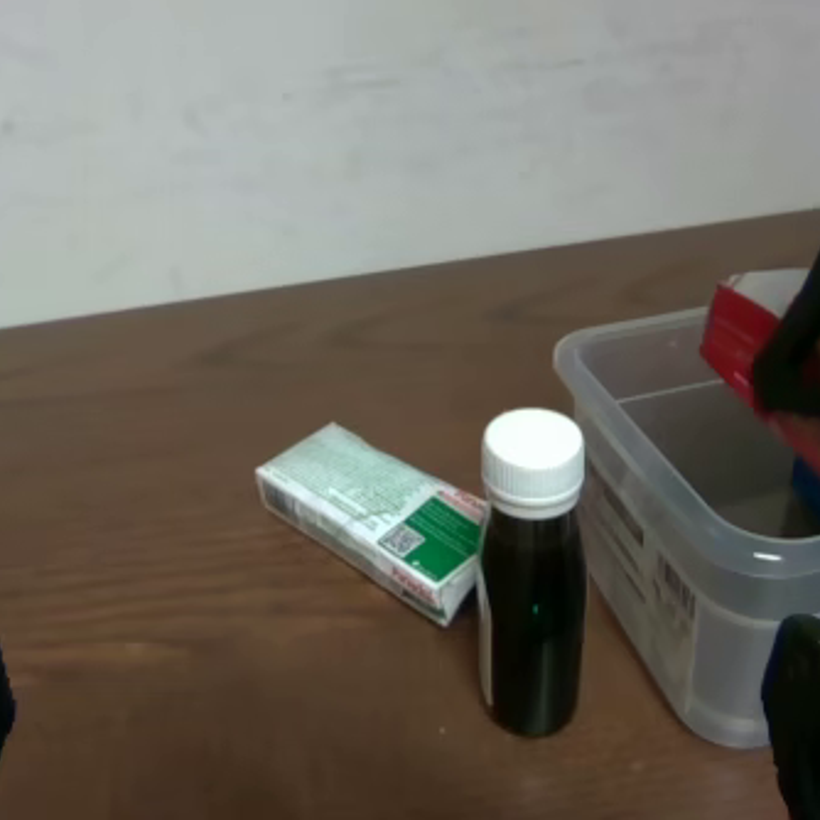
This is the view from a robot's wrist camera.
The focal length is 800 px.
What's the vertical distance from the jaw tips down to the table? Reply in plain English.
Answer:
The drop is 170 mm.
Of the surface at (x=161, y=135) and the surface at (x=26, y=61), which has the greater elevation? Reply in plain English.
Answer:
It's the surface at (x=26, y=61).
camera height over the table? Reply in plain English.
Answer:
It's 247 mm up.
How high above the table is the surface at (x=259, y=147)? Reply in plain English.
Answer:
It's 110 mm up.
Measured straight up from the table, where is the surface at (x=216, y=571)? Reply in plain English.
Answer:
It's 0 mm up.
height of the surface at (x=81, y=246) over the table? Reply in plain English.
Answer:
It's 56 mm up.
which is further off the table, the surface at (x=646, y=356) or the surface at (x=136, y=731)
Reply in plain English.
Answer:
It's the surface at (x=646, y=356).
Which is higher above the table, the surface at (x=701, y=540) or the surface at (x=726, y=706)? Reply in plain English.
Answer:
It's the surface at (x=701, y=540).
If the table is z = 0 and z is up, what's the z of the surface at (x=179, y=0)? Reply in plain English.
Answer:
Its height is 210 mm.
